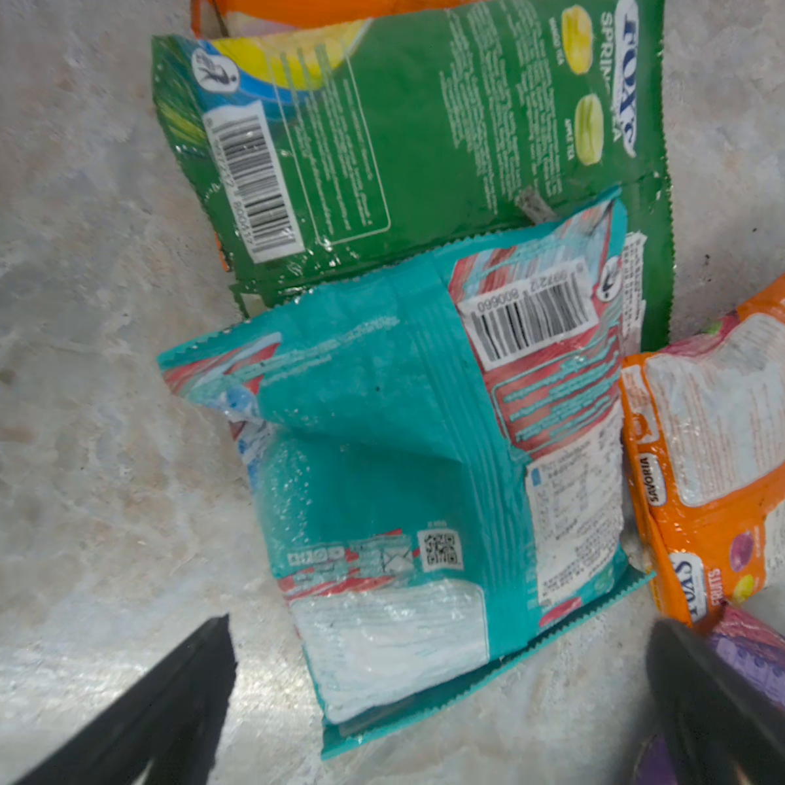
1. If someone looks at a mirrored copy of this photo, which side, right or left, should they search for the orange packet at [753, 407]?
left
2. As a shutter curtain closes across the frame starting from the right, which is hidden last, the orange packet at [753, 407] or the teal packet at [417, 396]?
the teal packet
3. Scanning the photo from top to bottom, do you reach the orange packet at [753, 407] before the green packet at [373, 140]?
no
